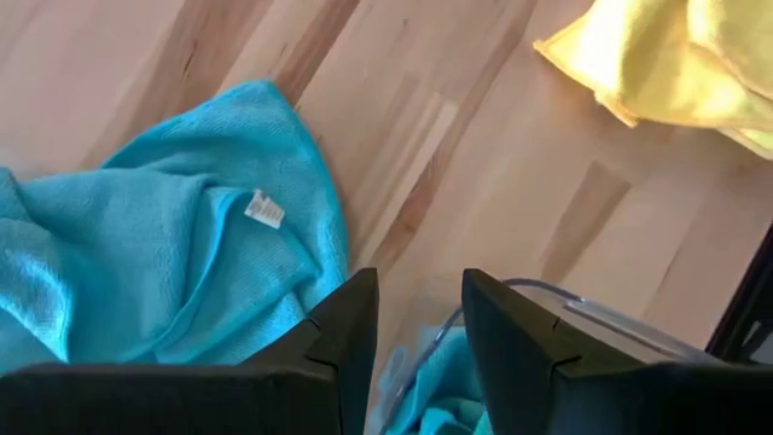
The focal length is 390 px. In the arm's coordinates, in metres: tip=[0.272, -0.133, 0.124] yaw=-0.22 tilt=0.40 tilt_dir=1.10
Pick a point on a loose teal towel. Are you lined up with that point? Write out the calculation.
Loose teal towel: at (158, 242)
Going straight down, the gripper lands at: (384, 259)
Gap right in the picture ≈ -0.125 m
Gap up in the picture ≈ 0.012 m
Picture right, in the arm's axes = (cos(yaw), sin(yaw)) = (cos(-0.22), sin(-0.22)) = (0.976, -0.218)
Picture up, in the arm's axes = (-sin(yaw), cos(yaw)) = (0.218, 0.976)
Move = gap right · picture right + gap up · picture up = -0.125 · (0.976, -0.218) + 0.012 · (0.218, 0.976) = (-0.119, 0.039) m
Goal = tip + move = (0.272, -0.133) + (-0.119, 0.039) = (0.153, -0.094) m
Length of the move = √((-0.119)² + 0.039²) = 0.125 m
Lined up (within 0.02 m)? 0.125 ≥ 0.02, so no
